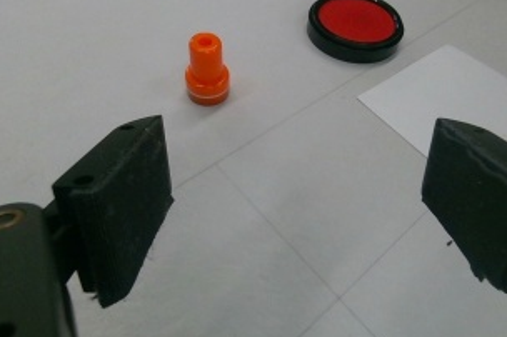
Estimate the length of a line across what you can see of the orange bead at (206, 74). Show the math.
Physical size ≈ 3.9 cm
Endpoints: (206, 34), (206, 104)
Size in the image = 104 - 34 = 70 px
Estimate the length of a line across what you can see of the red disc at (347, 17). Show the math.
Physical size ≈ 5.6 cm
Endpoints: (319, 12), (395, 27)
Size in the image = sqrt((395 - 319)^2 + (27 - 12)^2) = 77 px
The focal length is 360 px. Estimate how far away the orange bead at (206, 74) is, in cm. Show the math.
Distance = focal length * physical size / size in the image = 360 * 3.9 / 70 = 20.1 cm
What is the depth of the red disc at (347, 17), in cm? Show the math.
Distance = focal length * physical size / size in the image = 360 * 5.6 / 77 = 26.2 cm
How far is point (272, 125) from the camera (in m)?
0.212
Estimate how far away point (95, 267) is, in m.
0.075
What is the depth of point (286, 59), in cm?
24.6
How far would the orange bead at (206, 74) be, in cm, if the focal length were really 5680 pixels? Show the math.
Distance = focal length * physical size / size in the image = 5680 * 3.9 / 70 = 316.5 cm
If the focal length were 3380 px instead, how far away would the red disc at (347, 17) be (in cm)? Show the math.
Distance = focal length * physical size / size in the image = 3380 * 5.6 / 77 = 245.8 cm
